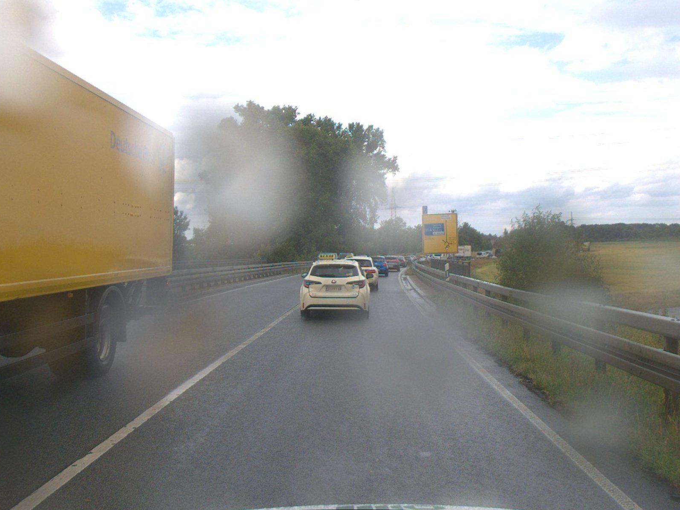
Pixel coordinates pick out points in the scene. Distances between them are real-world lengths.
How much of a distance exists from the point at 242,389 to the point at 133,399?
1.21m

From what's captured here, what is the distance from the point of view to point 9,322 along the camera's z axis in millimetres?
6177

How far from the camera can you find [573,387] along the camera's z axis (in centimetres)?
758

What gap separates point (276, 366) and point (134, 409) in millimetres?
2982

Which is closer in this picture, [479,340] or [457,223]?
[479,340]

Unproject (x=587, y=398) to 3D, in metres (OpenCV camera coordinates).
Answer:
(2.50, 1.38, 6.88)

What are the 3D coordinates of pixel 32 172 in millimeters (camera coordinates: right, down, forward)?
(-2860, -731, 6452)

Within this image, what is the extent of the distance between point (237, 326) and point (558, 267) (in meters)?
10.7

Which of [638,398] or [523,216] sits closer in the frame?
[638,398]

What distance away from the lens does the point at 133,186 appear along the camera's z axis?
929 centimetres

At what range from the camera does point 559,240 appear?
2037cm

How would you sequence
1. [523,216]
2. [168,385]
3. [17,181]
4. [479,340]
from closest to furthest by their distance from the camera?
1. [17,181]
2. [168,385]
3. [479,340]
4. [523,216]

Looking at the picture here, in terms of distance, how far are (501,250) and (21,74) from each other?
17918 millimetres

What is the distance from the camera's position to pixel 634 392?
6832 mm

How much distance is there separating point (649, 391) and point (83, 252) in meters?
6.37

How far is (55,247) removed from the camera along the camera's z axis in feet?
22.8

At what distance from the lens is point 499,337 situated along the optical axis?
12447mm

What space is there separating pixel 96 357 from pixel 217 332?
4.96m

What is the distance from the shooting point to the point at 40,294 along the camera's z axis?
6.65m

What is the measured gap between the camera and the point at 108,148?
27.4ft

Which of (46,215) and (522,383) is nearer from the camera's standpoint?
(46,215)

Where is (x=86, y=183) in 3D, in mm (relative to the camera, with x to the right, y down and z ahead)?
(-2844, -769, 7769)

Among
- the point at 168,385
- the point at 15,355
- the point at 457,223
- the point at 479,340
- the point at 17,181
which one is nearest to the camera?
the point at 15,355
